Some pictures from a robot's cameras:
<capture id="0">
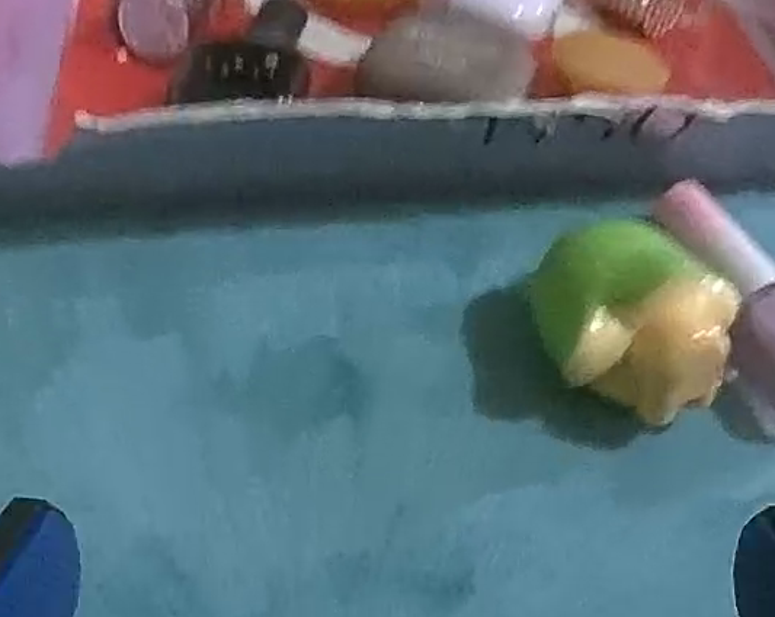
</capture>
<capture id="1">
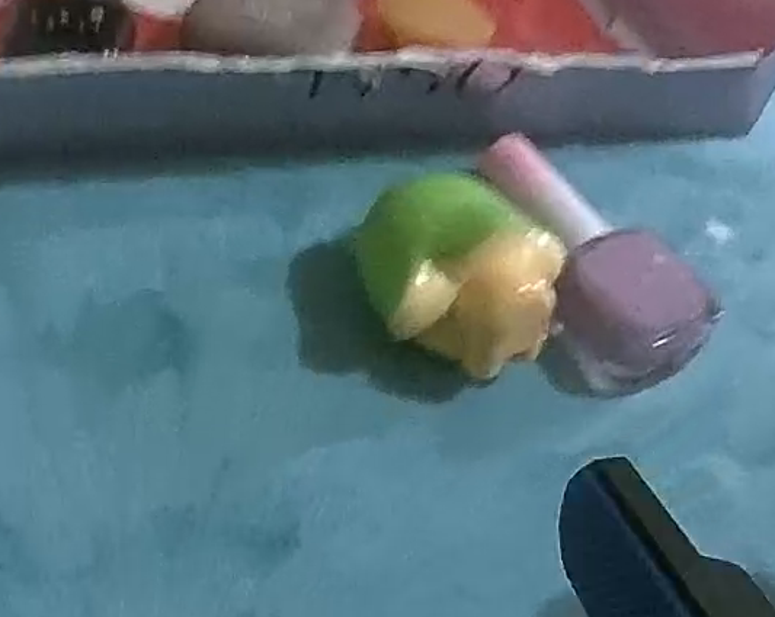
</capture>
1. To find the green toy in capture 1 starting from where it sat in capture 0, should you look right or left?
Left
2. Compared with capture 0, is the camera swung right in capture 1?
Yes
